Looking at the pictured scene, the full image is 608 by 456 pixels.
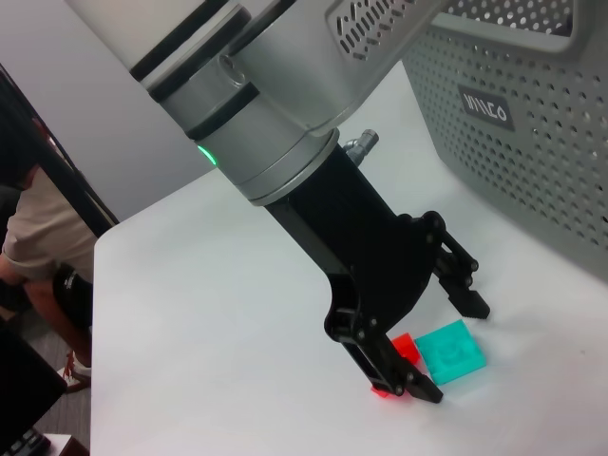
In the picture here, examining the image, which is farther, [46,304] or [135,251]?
[46,304]

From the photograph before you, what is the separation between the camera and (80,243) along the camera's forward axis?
1.411 metres

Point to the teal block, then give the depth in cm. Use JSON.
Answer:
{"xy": [453, 351], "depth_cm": 33.7}

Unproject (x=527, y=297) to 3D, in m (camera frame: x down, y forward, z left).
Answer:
(0.041, 0.356, -0.134)

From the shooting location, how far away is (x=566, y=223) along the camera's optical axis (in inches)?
13.07

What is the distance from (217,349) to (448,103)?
9.93 inches

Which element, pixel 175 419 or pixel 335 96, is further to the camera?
pixel 175 419

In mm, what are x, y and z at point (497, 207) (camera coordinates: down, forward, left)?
(-17, 415, -134)

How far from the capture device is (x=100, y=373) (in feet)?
1.622

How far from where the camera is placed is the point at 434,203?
0.472 m

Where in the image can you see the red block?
(404, 351)

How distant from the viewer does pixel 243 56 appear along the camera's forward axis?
20.7cm

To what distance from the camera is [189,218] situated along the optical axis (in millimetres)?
655

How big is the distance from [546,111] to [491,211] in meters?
0.151

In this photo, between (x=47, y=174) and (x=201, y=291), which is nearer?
(x=201, y=291)

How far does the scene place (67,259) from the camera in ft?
4.730

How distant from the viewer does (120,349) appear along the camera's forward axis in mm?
510

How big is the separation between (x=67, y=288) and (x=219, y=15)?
1.465 metres
